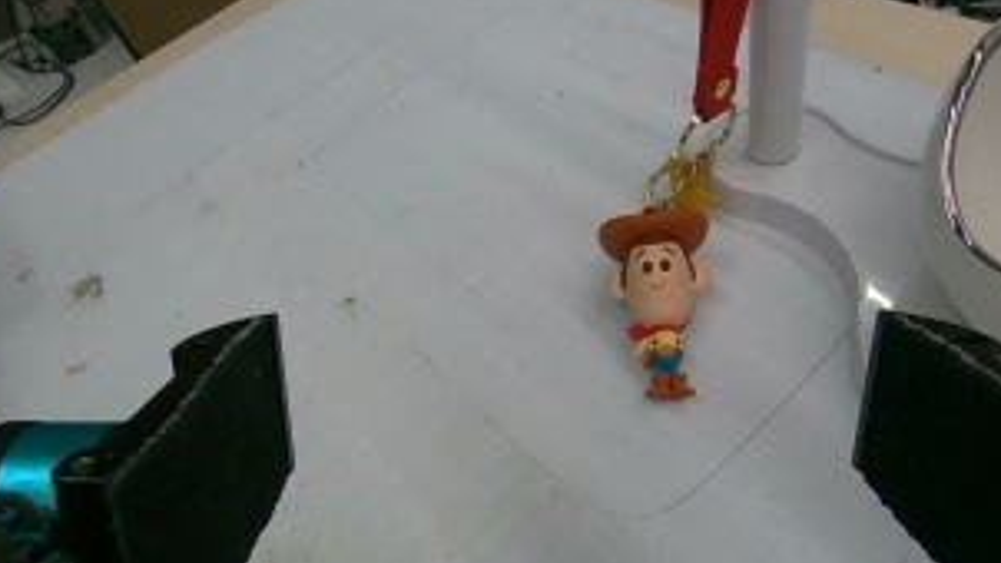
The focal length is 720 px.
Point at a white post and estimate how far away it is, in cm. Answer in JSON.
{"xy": [773, 51], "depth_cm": 25.4}
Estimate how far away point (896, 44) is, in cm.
35.4
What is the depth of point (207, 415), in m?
0.079
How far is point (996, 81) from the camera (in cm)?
19.5
